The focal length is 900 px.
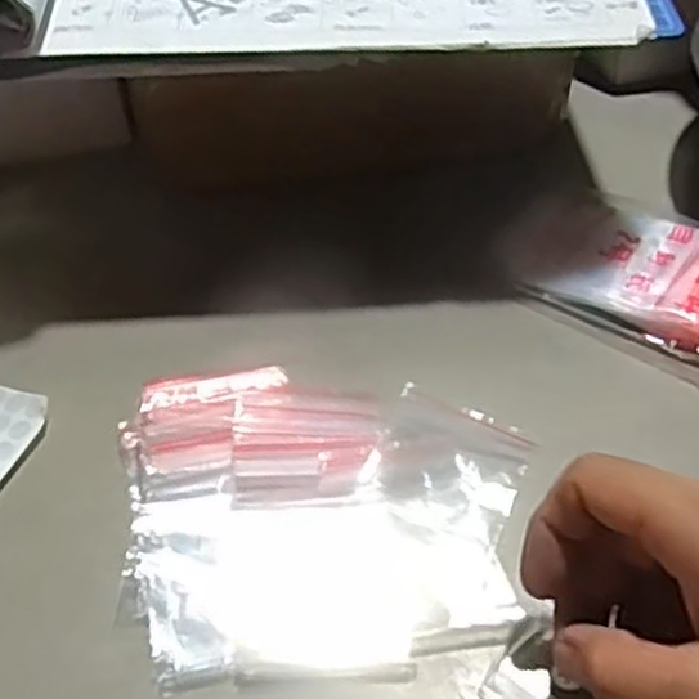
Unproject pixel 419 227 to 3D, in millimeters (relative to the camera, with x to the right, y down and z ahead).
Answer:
(41, -73, 534)

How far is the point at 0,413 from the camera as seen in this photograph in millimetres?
403

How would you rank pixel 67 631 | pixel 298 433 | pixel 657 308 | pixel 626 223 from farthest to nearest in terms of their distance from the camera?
1. pixel 626 223
2. pixel 657 308
3. pixel 298 433
4. pixel 67 631

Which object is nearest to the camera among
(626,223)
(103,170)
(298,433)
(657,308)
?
(298,433)

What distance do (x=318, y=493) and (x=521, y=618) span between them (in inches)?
3.47

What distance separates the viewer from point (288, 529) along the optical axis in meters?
0.35

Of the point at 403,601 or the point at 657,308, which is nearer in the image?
the point at 403,601

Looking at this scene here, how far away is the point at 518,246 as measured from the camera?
0.46 meters

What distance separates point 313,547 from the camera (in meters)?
0.35

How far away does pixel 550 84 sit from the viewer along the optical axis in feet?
1.69

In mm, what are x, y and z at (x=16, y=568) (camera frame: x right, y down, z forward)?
(-129, 85, 351)

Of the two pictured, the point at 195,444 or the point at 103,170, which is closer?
the point at 195,444

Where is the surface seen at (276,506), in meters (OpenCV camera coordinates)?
(-0.029, 0.061, 0.357)

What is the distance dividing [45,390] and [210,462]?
0.316 ft

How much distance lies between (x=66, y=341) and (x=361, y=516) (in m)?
0.17

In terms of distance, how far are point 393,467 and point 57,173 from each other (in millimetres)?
296

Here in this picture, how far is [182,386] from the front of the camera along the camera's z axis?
38.0 centimetres

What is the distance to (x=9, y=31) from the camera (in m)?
0.38

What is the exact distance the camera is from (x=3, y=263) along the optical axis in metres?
0.48

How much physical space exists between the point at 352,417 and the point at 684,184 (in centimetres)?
25.3

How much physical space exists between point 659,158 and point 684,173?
0.058ft

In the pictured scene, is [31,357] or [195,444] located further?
[31,357]

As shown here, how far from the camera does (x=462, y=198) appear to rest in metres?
0.53
